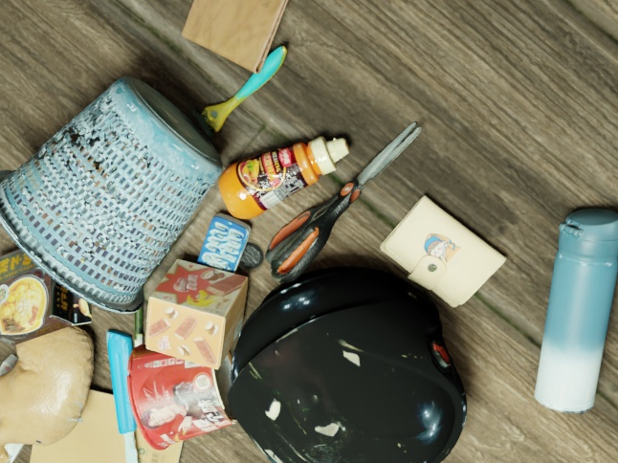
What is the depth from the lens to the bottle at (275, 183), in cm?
98.6
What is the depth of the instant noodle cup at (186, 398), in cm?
110.2
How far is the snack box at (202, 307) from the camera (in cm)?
104.7
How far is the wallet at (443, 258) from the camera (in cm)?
98.6
